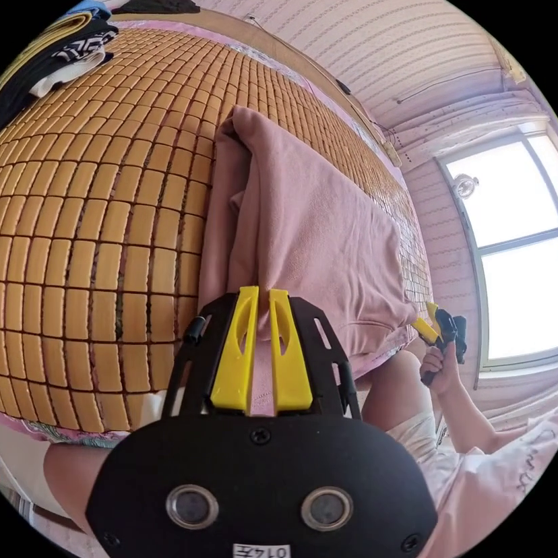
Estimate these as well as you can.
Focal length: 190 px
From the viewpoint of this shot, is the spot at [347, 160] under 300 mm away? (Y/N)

N

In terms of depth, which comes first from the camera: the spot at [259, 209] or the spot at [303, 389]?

The spot at [303, 389], I think.

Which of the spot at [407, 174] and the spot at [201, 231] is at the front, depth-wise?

Should be the spot at [201, 231].

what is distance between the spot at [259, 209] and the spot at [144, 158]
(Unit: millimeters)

Estimated: 134 mm.

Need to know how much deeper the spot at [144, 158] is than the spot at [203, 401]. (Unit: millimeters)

by 84 mm

